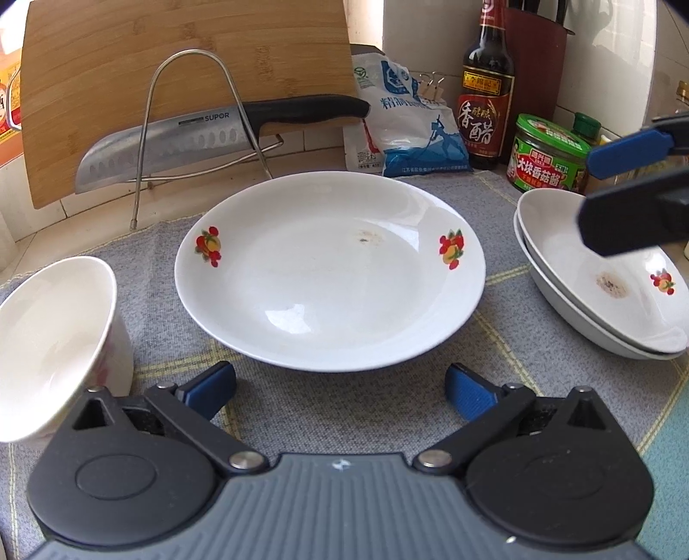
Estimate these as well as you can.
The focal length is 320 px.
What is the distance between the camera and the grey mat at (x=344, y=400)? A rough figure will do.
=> 145 millimetres.
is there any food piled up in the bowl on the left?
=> no, that bowl looks empty.
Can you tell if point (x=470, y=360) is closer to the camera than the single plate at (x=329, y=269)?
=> Yes.
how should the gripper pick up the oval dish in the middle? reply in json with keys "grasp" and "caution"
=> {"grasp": "pinch the rim from one side and lift slowly", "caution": "keep it level and don't squeeze hard, it could chip or slip"}
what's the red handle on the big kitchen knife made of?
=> the handle is black, not red
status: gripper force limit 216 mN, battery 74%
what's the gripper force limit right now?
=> 216 mN
